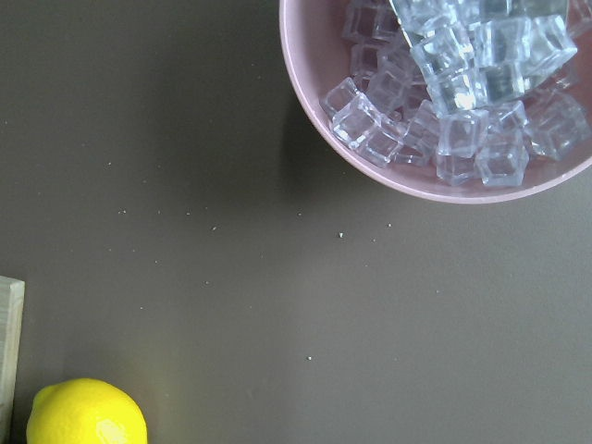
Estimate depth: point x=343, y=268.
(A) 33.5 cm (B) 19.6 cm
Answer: A
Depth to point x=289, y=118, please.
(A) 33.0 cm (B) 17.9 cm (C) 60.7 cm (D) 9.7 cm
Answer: A
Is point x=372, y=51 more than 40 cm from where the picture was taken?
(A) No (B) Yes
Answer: A
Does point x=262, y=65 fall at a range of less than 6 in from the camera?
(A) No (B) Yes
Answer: A
